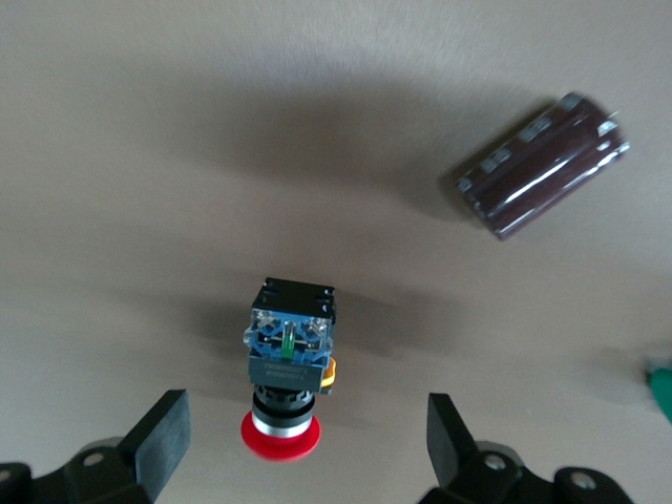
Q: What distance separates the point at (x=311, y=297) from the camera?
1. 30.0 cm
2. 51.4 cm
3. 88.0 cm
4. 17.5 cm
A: 4.
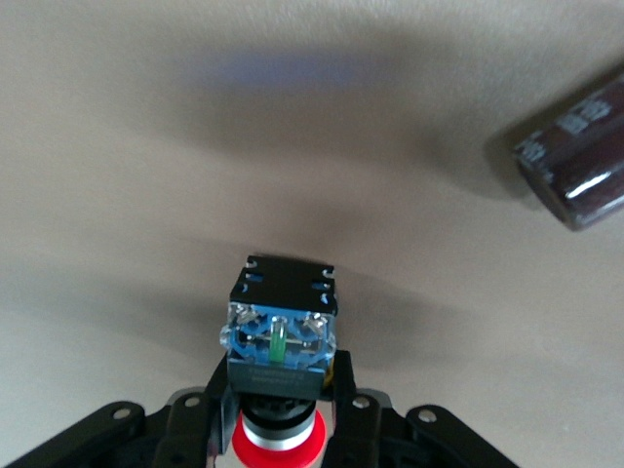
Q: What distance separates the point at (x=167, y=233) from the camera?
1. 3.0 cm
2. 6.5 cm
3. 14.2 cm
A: 3.
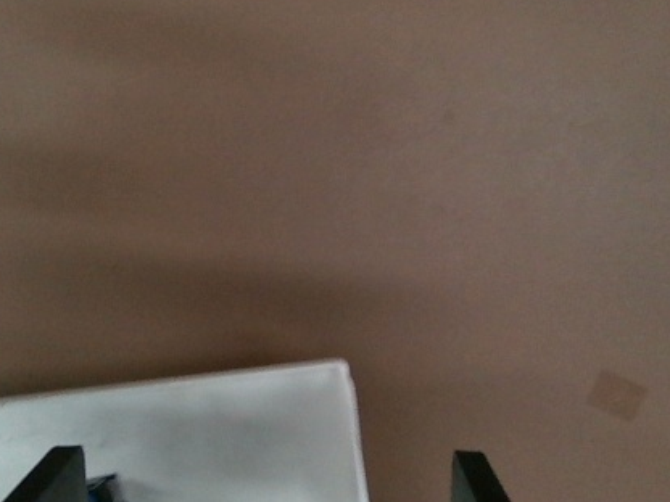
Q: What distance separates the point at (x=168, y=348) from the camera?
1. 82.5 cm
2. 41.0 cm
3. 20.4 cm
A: 2.
